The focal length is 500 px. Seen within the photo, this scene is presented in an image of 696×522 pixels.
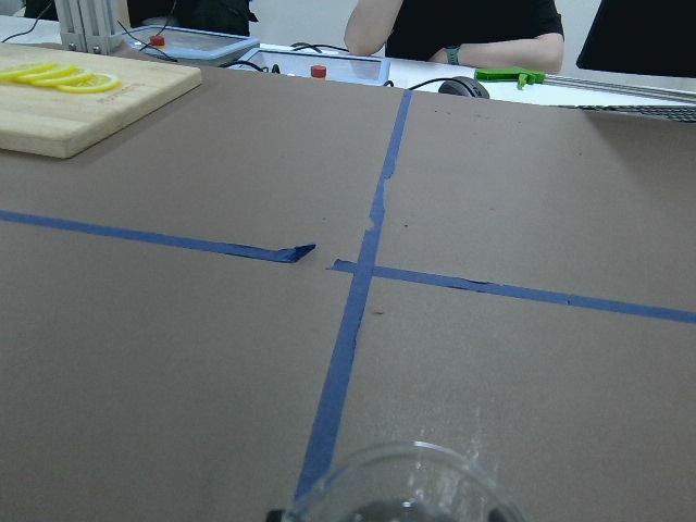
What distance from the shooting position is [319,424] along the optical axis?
0.198m

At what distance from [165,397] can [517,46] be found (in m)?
1.207

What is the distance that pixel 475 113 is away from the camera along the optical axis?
56.4 cm

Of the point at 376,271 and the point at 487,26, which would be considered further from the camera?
the point at 487,26

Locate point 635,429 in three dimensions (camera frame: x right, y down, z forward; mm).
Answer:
(119, 71, 208)

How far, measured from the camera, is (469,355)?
0.781 feet

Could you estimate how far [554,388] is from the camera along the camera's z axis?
224 mm

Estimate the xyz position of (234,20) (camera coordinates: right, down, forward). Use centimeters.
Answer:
(-32.2, -67.0, 140.7)

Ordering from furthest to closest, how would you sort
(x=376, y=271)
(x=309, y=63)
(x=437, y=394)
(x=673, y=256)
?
(x=309, y=63)
(x=673, y=256)
(x=376, y=271)
(x=437, y=394)

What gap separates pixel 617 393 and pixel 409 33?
1.222 meters

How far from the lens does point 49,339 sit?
8.85 inches

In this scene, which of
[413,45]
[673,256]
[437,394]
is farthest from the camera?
[413,45]

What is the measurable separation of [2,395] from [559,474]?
0.713ft

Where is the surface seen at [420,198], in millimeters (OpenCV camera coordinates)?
(53, -45, 374)

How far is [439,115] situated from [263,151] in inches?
8.60

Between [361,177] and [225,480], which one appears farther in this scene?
[361,177]

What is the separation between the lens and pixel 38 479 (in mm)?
170

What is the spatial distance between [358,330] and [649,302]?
17.1 cm

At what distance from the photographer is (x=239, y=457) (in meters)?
0.183

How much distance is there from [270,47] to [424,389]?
1115 millimetres

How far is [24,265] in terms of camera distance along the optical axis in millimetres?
268

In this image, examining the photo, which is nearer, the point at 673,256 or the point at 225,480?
the point at 225,480

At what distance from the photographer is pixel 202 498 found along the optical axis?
169 millimetres
